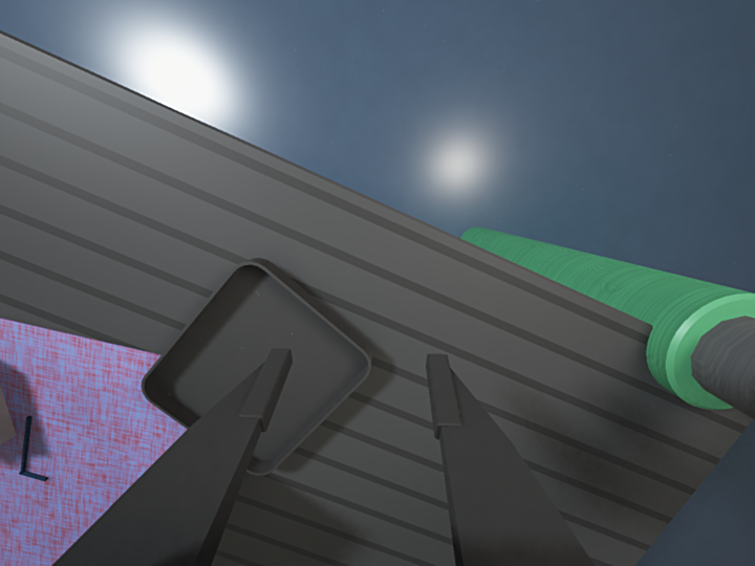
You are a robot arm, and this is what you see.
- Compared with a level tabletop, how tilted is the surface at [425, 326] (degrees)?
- 0°.
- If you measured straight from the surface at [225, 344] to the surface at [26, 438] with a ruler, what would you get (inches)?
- 7.7 inches.
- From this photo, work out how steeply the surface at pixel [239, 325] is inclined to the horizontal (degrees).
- 0°.
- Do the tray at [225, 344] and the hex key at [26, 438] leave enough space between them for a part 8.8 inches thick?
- No.
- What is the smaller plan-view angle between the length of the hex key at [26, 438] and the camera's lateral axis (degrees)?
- 71°.
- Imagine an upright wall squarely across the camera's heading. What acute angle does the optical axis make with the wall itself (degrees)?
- 14°.
